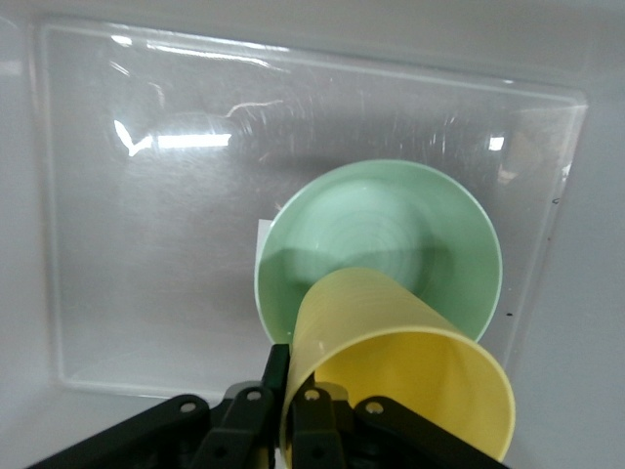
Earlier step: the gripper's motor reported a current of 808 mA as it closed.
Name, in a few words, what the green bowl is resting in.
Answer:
A clear plastic bin
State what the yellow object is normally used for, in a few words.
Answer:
Holding drinks
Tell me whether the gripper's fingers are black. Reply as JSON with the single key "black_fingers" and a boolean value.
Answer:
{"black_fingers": true}
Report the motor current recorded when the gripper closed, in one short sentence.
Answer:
The motor current was 808 mA.
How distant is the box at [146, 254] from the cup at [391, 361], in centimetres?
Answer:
15 centimetres
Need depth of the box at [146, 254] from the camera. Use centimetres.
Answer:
22 centimetres
